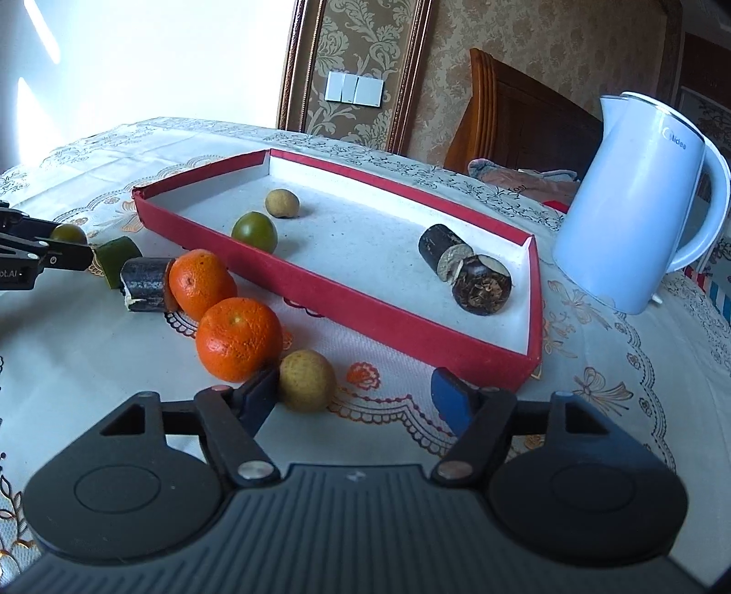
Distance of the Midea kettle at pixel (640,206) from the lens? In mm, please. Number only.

251

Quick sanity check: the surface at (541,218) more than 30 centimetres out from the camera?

Yes.

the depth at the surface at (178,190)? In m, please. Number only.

0.287

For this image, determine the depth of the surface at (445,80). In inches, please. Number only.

39.8

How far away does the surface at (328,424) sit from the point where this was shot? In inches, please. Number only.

6.0

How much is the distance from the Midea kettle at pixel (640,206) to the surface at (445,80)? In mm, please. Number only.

1002

